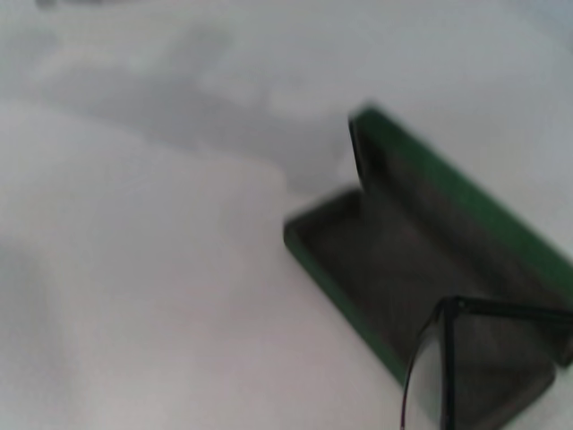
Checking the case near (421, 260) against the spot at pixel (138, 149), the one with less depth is the case near (421, 260).
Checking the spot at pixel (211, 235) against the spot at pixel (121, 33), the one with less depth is the spot at pixel (211, 235).
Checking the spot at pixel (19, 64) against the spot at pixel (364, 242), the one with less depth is the spot at pixel (364, 242).
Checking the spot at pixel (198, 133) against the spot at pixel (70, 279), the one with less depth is the spot at pixel (70, 279).
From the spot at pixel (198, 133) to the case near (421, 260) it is 6.6 inches.
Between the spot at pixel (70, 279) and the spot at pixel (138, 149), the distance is 3.9 inches.
